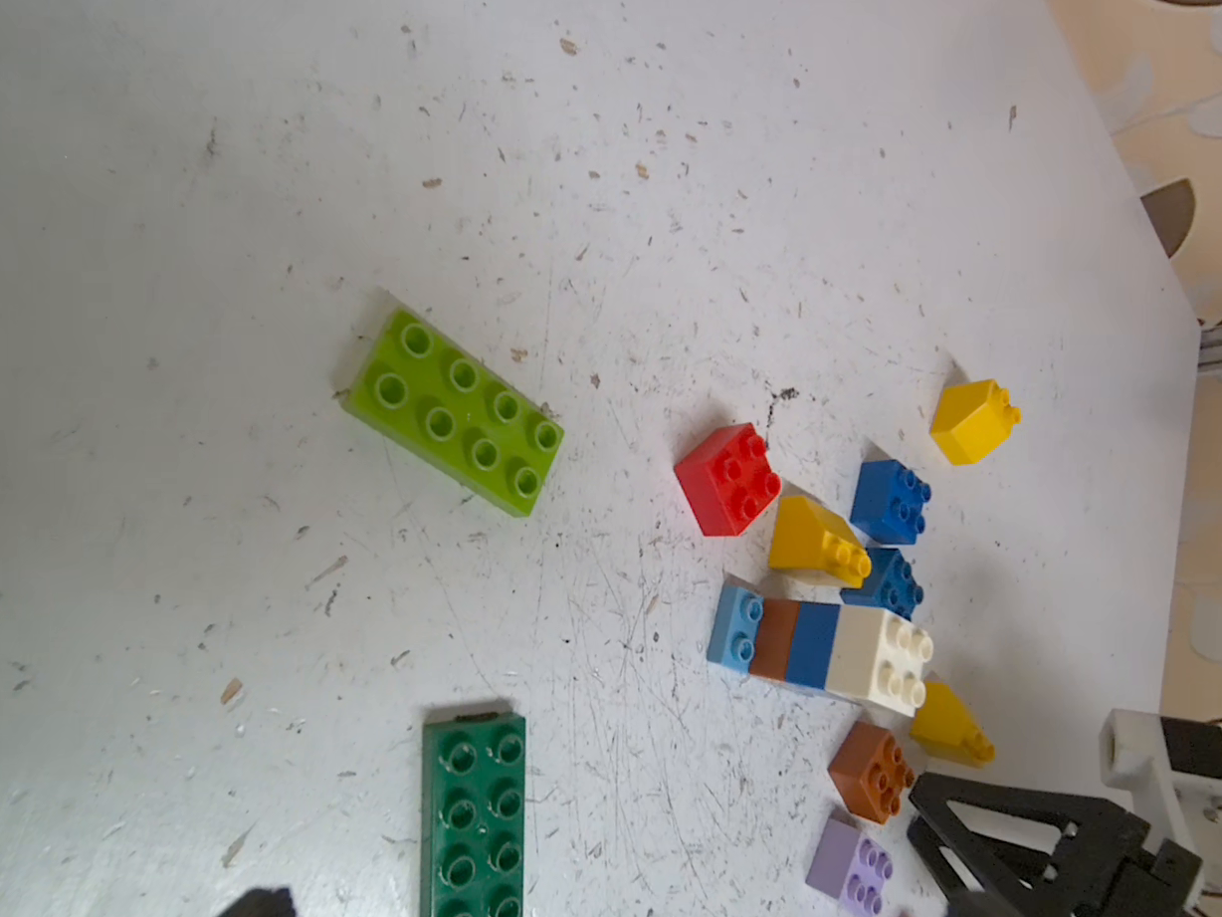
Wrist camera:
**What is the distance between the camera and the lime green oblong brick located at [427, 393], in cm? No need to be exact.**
20 centimetres.

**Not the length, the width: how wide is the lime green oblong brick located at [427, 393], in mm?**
33 millimetres.

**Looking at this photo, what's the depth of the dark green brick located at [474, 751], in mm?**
202 millimetres.

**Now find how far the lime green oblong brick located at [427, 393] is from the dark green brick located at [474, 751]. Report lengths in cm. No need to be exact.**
10 centimetres.

